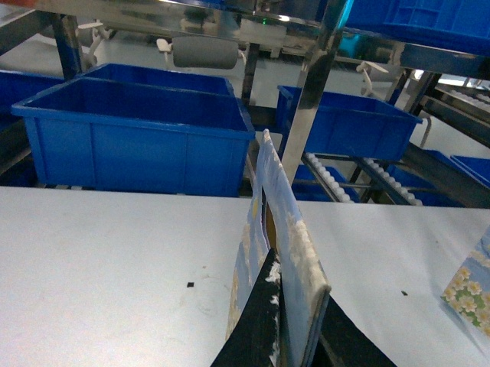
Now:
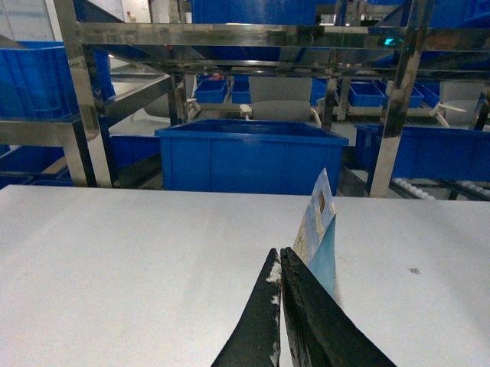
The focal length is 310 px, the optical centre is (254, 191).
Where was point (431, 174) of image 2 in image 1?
[342, 150]
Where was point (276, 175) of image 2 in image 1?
[173, 166]
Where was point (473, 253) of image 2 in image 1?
[353, 271]
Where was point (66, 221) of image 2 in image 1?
out of view
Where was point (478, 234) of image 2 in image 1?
[362, 245]
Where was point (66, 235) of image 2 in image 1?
out of view
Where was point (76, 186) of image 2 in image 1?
out of view
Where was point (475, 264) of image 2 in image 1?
[351, 284]
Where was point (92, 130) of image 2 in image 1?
out of view
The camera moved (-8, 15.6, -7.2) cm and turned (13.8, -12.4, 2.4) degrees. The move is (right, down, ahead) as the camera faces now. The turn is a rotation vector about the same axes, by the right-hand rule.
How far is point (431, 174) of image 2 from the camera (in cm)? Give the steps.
Same point in image 1: (342, 150)
Lens distortion: small
Corrected for the turn = (342, 150) rotated by (-13.8, 12.4, -2.4) degrees = (420, 220)
Parallax in y = 220 - 174 = 46 px
Pixels from centre = 220 - 191 = 29 px
Depth = (focal length * move down - pixels from centre * move ahead) / parallax = (310 * 15.6 - 29 * (-7.2)) / 46 = (4836 - (-208.8)) / 46 = 5044.8 / 46 = 109.7 cm
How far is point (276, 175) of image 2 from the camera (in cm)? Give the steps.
Same point in image 1: (173, 166)
Lens distortion: small
Corrected for the turn = (173, 166) rotated by (-13.8, 12.4, -2.4) degrees = (242, 243)
Parallax in y = 243 - 175 = 68 px
Pixels from centre = 243 - 191 = 52 px
Depth = (focal length * move down - pixels from centre * move ahead) / parallax = (310 * 15.6 - 52 * (-7.2)) / 68 = (4836 - (-374.4)) / 68 = 5210.4 / 68 = 76.6 cm
